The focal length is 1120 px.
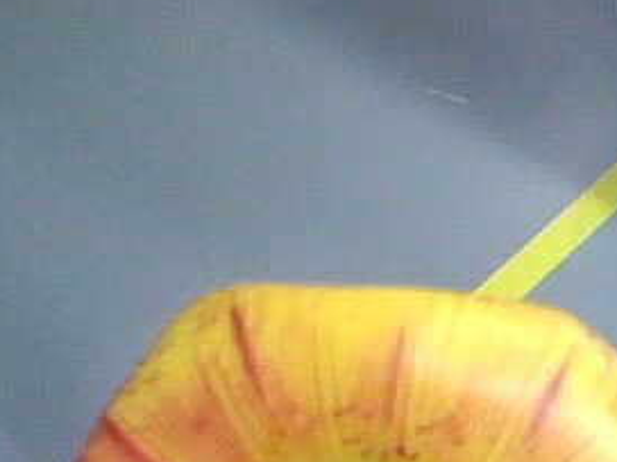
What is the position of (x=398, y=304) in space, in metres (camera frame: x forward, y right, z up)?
(0.109, 0.009, -0.007)

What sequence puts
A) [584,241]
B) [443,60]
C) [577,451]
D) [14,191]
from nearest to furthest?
[577,451]
[584,241]
[14,191]
[443,60]

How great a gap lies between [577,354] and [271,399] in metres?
0.030

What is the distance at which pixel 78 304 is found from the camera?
151.3cm

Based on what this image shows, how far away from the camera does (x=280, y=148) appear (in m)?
1.690

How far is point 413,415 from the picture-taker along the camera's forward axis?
103 mm

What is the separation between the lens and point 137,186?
165.7 cm

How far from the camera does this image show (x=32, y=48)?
1895 mm

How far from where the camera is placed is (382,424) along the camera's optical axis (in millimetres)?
103

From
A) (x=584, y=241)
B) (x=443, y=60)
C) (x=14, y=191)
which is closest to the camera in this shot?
(x=584, y=241)

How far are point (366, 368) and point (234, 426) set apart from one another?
0.014 metres

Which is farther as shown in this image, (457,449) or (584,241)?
(584,241)

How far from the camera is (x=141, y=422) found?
0.353 ft

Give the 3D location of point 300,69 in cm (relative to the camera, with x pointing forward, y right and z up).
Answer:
(181.2, -1.2, 25.9)

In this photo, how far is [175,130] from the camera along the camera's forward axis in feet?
5.691

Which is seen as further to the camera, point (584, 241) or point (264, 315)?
point (584, 241)

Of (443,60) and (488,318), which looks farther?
(443,60)

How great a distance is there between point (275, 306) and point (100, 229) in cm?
152.0

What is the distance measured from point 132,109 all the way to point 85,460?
5.569 ft

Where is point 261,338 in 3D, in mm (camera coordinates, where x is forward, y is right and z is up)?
(108, -5, -10)

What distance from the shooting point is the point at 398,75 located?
5.847 ft

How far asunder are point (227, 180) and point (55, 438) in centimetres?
47.2
